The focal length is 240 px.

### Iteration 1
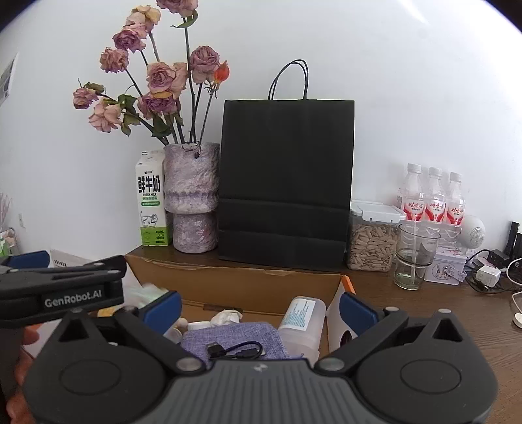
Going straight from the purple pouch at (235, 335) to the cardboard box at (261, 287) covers 0.108 m.
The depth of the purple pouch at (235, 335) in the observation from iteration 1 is 0.215 m.
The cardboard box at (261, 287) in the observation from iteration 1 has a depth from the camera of 0.317 m.

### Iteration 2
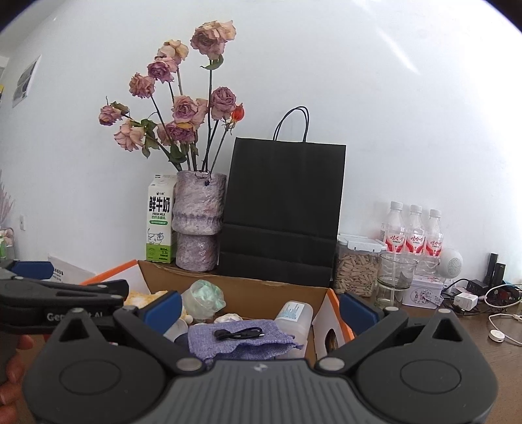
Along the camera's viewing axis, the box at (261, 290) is 0.365 m out.
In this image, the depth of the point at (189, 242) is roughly 0.569 m.
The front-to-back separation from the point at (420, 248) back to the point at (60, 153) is 0.246 m.
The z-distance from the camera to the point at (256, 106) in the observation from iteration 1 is 0.419 m.
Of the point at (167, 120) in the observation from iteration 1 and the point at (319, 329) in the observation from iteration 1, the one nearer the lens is the point at (319, 329) in the observation from iteration 1.
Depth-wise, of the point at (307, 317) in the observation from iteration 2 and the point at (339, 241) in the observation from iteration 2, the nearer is the point at (307, 317) in the observation from iteration 2.
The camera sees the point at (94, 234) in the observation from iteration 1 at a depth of 0.739 m.
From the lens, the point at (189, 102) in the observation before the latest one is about 0.451 m away.
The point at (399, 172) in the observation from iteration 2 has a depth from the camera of 0.549 m.
